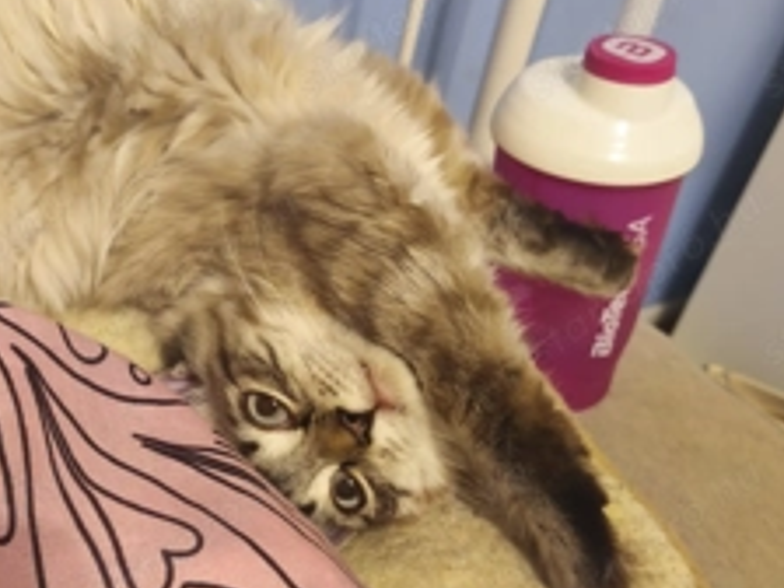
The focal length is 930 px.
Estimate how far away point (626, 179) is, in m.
0.424
